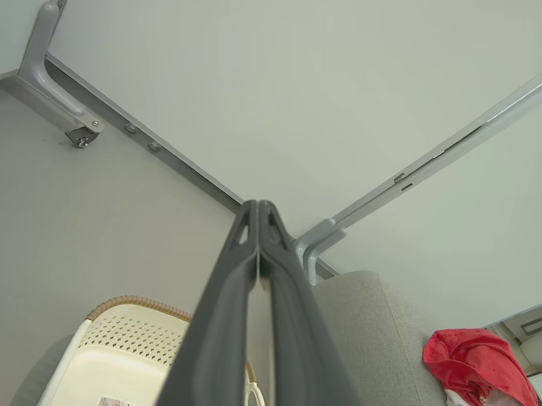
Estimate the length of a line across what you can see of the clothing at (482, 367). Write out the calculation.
Actual size ≈ 15.8 cm
Endpoints: (426, 367), (520, 367)
Size in the image = 520 − 426 = 94 px
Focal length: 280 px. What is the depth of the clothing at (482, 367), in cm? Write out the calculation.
Depth = focal length × actual size ÷ size in the image = 280 × 15.8 ÷ 94 = 47.1 cm
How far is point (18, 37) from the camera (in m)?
0.535
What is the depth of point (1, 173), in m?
0.544
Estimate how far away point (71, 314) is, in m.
0.490
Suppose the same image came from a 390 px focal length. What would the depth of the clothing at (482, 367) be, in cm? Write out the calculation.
Depth = focal length × actual size ÷ size in the image = 390 × 15.8 ÷ 94 = 65.6 cm
